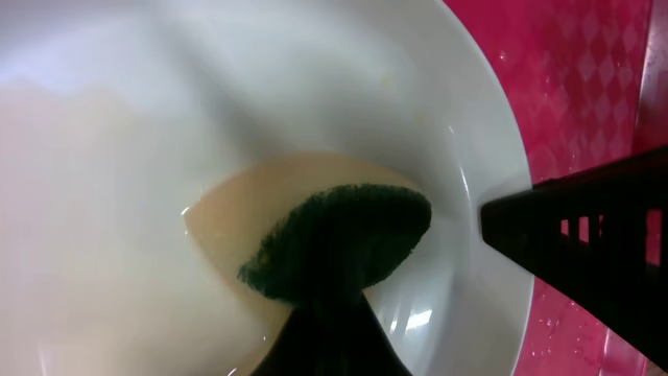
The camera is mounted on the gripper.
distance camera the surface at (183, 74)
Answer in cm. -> 7.8 centimetres.
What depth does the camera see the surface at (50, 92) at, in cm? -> 7.1 centimetres.
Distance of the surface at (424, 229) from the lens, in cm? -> 11.6 centimetres.
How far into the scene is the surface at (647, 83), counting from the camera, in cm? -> 17.7 centimetres.
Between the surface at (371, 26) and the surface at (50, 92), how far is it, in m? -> 0.077 metres.
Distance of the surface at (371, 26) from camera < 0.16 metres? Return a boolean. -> True
